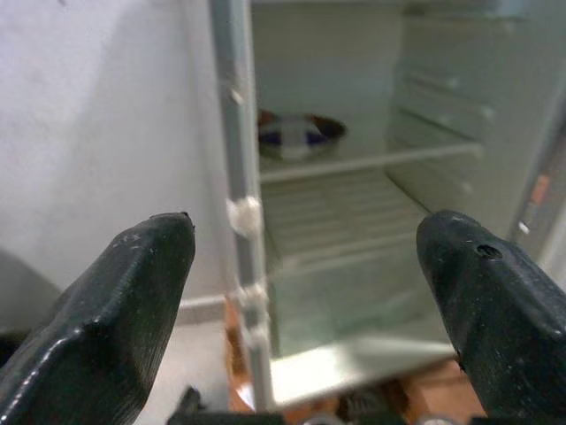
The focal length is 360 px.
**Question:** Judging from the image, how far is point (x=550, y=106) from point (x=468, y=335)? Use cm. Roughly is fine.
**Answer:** ~51 cm.

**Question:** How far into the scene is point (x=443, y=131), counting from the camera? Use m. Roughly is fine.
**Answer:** ~0.63 m.

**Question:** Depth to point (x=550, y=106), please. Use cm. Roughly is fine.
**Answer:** ~45 cm.

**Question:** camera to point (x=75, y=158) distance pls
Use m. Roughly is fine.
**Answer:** ~0.77 m.

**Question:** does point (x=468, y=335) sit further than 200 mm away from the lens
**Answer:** Nope.

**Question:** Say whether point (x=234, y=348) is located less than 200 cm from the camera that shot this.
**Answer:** Yep.

